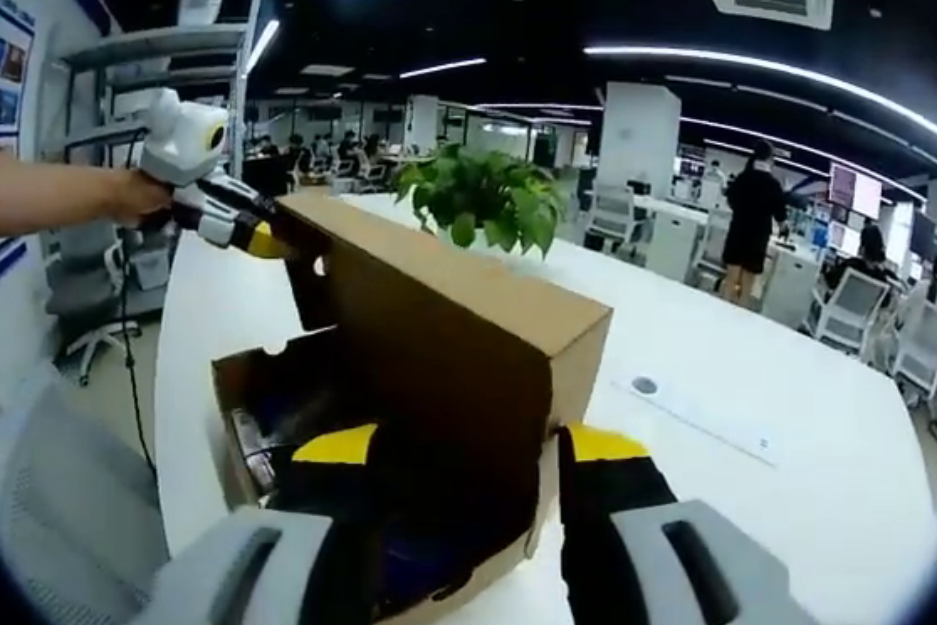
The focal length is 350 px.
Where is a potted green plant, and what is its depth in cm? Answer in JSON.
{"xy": [494, 197], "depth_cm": 67.8}
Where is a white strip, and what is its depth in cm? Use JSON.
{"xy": [719, 54], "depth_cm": 259.5}
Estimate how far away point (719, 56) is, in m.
2.619
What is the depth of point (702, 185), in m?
4.428
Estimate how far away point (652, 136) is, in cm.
480.5
